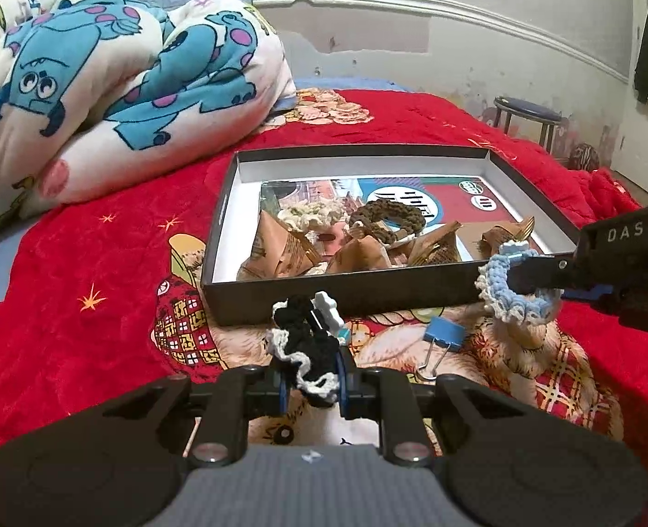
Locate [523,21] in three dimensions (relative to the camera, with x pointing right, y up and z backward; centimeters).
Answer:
(103.7, 123.7, -121.0)

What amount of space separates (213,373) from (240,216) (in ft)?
0.56

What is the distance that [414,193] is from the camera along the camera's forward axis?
14.33 inches

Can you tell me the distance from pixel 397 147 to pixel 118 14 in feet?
1.53

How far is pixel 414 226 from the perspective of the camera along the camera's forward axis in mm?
290

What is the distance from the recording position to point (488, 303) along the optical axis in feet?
0.64

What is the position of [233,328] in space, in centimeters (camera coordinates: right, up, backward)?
(-6.2, -4.5, -22.8)

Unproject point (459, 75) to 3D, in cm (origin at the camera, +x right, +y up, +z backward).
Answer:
(62.8, 86.0, -132.2)

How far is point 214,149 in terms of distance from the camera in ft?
1.50

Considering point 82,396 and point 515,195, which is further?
point 515,195

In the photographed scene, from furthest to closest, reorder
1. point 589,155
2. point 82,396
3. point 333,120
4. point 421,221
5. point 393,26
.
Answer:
point 589,155 > point 393,26 > point 333,120 > point 421,221 > point 82,396

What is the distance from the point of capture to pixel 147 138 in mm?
383

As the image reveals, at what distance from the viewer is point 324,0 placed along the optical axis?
100.1cm

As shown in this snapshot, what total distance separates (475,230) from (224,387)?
29.3 cm

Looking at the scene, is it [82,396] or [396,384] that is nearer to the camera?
[396,384]

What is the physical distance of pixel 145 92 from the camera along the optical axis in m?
0.39

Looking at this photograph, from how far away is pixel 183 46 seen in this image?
0.38 meters

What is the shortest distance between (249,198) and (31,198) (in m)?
0.33

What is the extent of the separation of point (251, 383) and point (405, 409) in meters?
0.05

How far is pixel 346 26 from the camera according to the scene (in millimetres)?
1084

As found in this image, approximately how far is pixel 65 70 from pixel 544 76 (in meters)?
2.11

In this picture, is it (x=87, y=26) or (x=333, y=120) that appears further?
(x=333, y=120)

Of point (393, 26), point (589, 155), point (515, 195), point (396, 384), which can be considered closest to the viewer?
point (396, 384)
